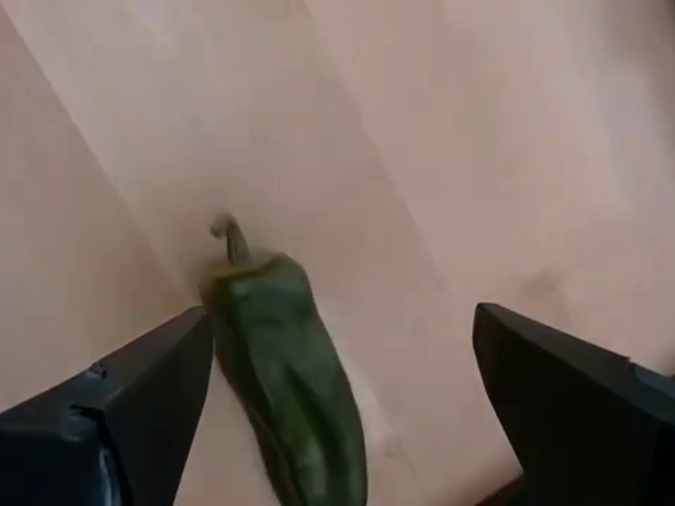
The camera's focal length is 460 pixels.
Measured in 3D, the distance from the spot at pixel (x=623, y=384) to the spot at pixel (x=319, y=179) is 13.0 cm.
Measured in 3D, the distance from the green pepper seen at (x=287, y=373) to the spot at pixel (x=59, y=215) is 10.0 cm.
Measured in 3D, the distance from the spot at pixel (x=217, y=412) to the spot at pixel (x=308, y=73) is 13.9 cm.
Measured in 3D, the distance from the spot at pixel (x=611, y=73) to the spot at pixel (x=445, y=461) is 18.7 cm.
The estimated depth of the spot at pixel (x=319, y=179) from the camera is 18.1 cm.
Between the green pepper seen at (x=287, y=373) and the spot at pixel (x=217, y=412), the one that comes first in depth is the green pepper seen at (x=287, y=373).
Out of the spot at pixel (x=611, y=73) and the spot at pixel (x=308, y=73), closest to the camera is the spot at pixel (x=308, y=73).
